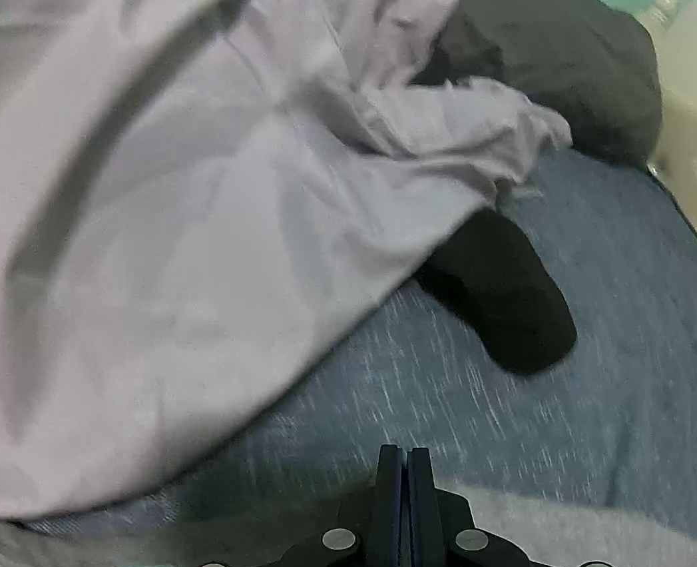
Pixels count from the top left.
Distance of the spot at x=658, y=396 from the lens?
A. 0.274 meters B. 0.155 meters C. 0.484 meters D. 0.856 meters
A. 0.274 meters
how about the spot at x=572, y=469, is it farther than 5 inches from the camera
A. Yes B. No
A. Yes
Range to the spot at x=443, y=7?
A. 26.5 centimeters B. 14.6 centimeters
A. 26.5 centimeters
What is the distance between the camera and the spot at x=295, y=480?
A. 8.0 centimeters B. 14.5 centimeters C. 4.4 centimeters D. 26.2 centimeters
B. 14.5 centimeters
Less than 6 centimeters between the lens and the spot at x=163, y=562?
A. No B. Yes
A. No
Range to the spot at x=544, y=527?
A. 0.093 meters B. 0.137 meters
B. 0.137 meters
